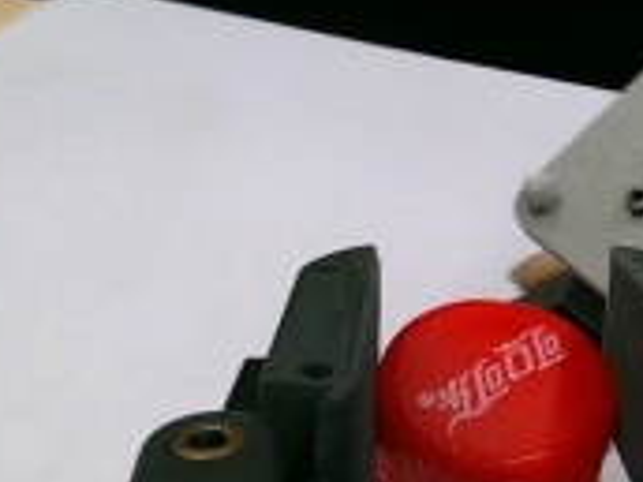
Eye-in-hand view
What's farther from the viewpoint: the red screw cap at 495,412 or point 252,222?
point 252,222
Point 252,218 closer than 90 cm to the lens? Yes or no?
Yes
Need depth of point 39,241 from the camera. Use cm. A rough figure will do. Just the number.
44
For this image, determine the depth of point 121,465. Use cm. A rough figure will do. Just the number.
34
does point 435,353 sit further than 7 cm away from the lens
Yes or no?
Yes
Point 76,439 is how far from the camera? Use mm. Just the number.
349
